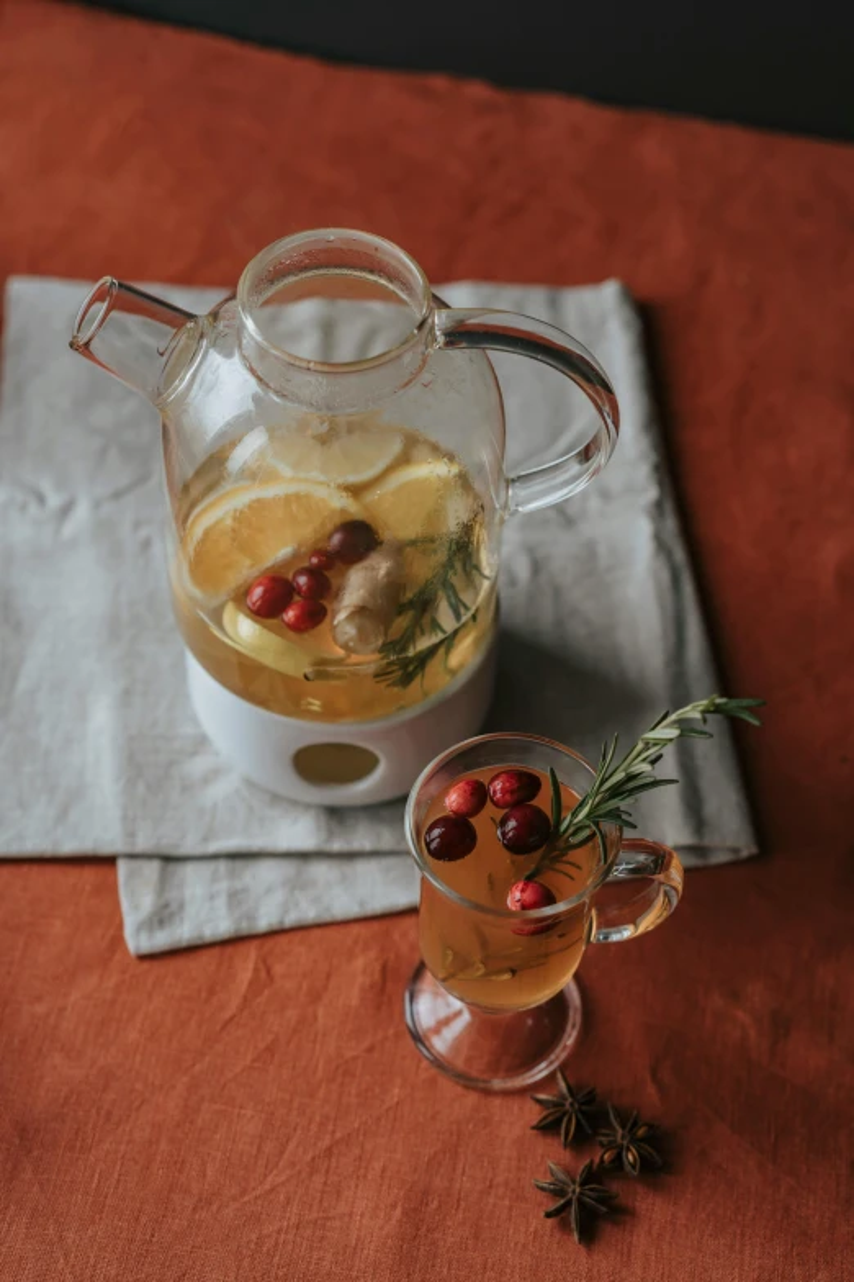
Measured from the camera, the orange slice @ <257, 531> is 87.5 centimetres away.
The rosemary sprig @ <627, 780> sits 82.9 centimetres from the camera.
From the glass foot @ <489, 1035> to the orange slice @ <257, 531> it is 23.2 centimetres.
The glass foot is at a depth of 90.1 centimetres.
